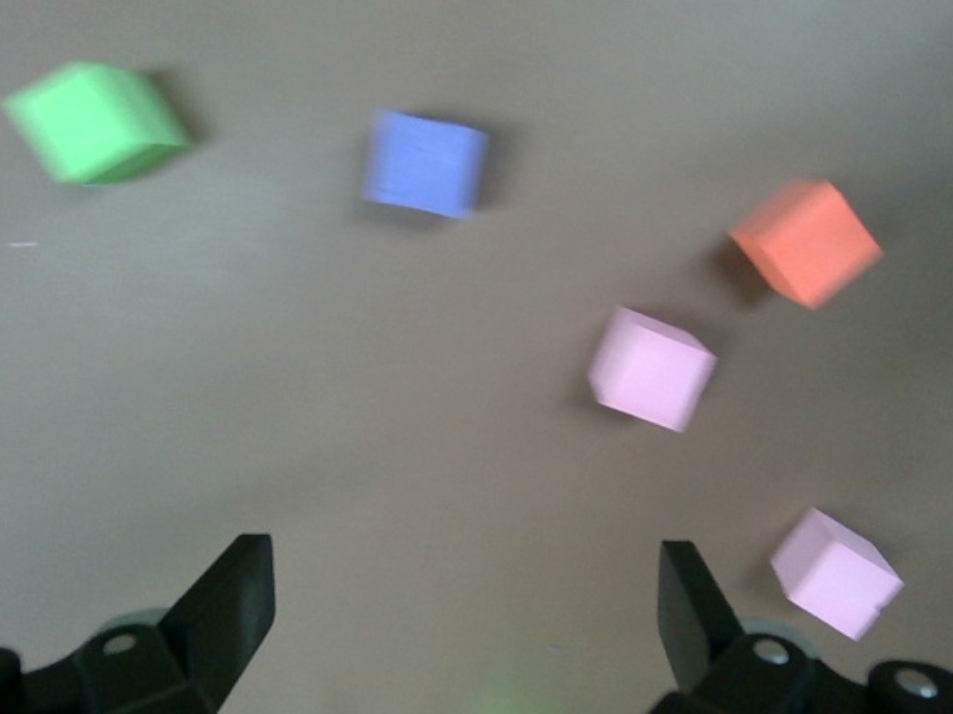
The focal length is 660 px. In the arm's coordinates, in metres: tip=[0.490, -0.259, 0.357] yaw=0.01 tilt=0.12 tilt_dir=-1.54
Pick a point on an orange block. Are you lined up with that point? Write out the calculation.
Orange block: pixel (804, 241)
Spot straight below the gripper: (493, 309)
Gap right in the image ≈ 0.217 m
Gap up in the image ≈ 0.054 m
Image right, in the arm's axes = (cos(yaw), sin(yaw)) = (cos(0.01), sin(0.01)) = (1.000, 0.010)
Image up, in the arm's axes = (-sin(yaw), cos(yaw)) = (-0.010, 1.000)
Move = gap right · image right + gap up · image up = 0.217 · (1.000, 0.010) + 0.054 · (-0.010, 1.000) = (0.216, 0.056) m
Goal = tip + move = (0.490, -0.259) + (0.216, 0.056) = (0.706, -0.203) m
Distance to move = √(0.216² + 0.056²) = 0.223 m
Lined up (within 0.02 m)? 0.223 ≥ 0.02, so no
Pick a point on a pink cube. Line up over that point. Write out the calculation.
Pink cube: pixel (650, 369)
Spot straight below the gripper: (493, 309)
Gap right in the image ≈ 0.113 m
Gap up in the image ≈ -0.036 m
Image right, in the arm's axes = (cos(yaw), sin(yaw)) = (cos(0.01), sin(0.01)) = (1.000, 0.010)
Image up, in the arm's axes = (-sin(yaw), cos(yaw)) = (-0.010, 1.000)
Move = gap right · image right + gap up · image up = 0.113 · (1.000, 0.010) + (-0.036) · (-0.010, 1.000) = (0.113, -0.035) m
Goal = tip + move = (0.490, -0.259) + (0.113, -0.035) = (0.603, -0.294) m
Distance to move = √(0.113² + (-0.035)²) = 0.118 m
Lined up before moving (within 0.02 m)? 0.118 ≥ 0.02, so no
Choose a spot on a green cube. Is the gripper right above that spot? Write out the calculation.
Green cube: pixel (99, 124)
Spot straight below the gripper: (493, 309)
Gap right in the image ≈ -0.252 m
Gap up in the image ≈ 0.142 m
Image right, in the arm's axes = (cos(yaw), sin(yaw)) = (cos(0.01), sin(0.01)) = (1.000, 0.010)
Image up, in the arm's axes = (-sin(yaw), cos(yaw)) = (-0.010, 1.000)
Move = gap right · image right + gap up · image up = -0.252 · (1.000, 0.010) + 0.142 · (-0.010, 1.000) = (-0.253, 0.139) m
Goal = tip + move = (0.490, -0.259) + (-0.253, 0.139) = (0.237, -0.120) m
Distance to move = √((-0.253)² + 0.139²) = 0.289 m
Lined up (within 0.02 m)? 0.289 ≥ 0.02, so no
